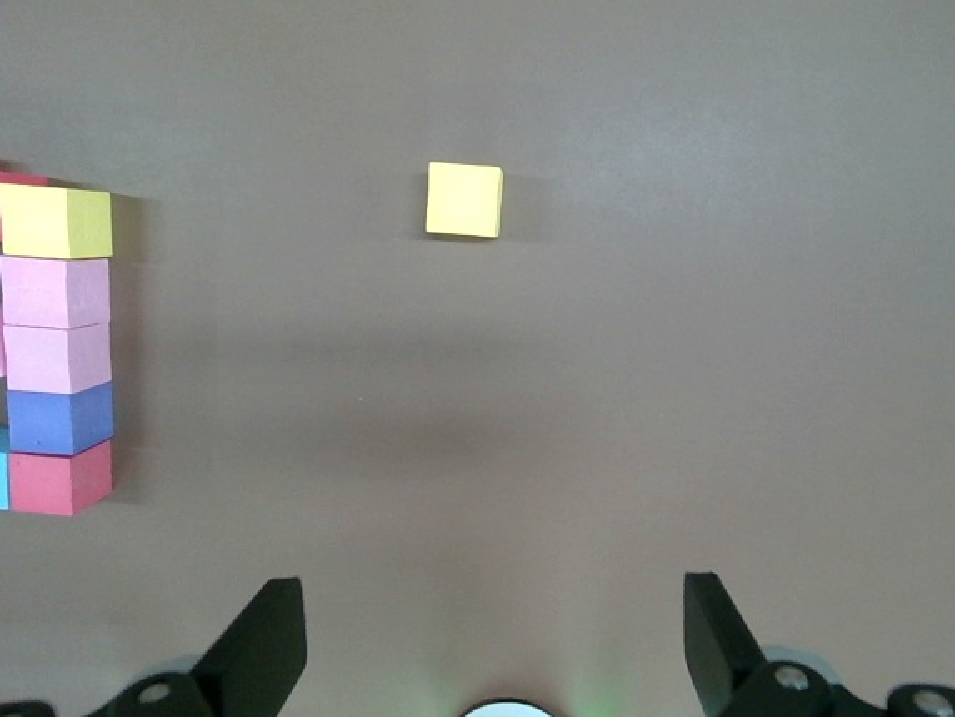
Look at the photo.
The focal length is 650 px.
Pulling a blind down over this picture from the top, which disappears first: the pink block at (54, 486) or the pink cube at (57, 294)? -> The pink cube.
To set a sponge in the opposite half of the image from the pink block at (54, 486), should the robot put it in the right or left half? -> Right.
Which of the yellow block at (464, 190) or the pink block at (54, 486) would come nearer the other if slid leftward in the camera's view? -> The yellow block.
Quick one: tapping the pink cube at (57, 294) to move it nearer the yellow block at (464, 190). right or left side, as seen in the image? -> Left.
